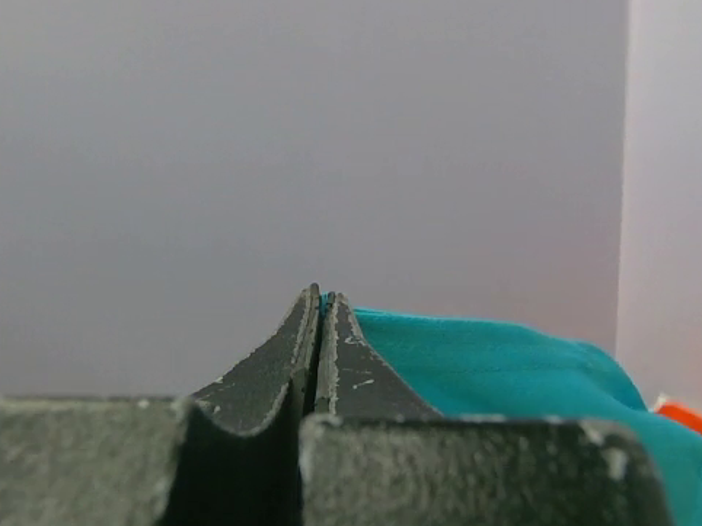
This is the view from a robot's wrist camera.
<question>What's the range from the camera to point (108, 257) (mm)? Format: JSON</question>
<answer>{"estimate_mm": 653}</answer>
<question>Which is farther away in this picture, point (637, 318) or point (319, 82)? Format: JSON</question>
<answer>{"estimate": "point (637, 318)"}</answer>
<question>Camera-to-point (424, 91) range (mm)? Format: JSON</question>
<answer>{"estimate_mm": 780}</answer>
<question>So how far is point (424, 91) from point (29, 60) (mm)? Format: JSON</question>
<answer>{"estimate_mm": 481}</answer>
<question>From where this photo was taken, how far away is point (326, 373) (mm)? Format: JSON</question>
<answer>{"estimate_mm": 94}</answer>
